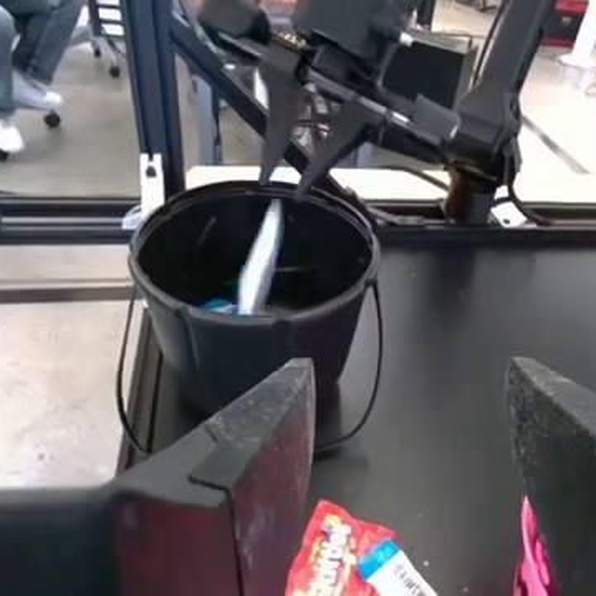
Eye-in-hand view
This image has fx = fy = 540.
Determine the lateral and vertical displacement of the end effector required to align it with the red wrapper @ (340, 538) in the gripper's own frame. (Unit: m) The gripper should go 0.026 metres left and 0.221 metres down.
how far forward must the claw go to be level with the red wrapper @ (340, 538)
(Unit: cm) Roughly 18.0 centimetres.
